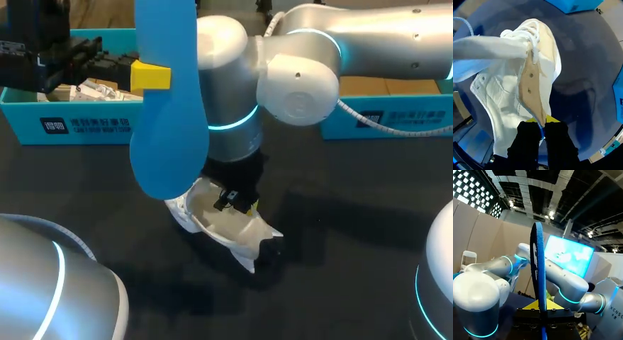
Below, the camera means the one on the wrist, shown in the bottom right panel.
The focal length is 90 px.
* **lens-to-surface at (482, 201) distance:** 5.28 meters.
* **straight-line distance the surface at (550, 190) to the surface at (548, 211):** 2.41 meters.
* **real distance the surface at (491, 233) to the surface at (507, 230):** 0.51 meters.
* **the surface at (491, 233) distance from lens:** 2.52 meters.
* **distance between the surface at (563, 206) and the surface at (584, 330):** 7.09 meters.
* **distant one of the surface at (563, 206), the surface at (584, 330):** The surface at (563, 206).
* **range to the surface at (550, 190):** 4.79 meters.
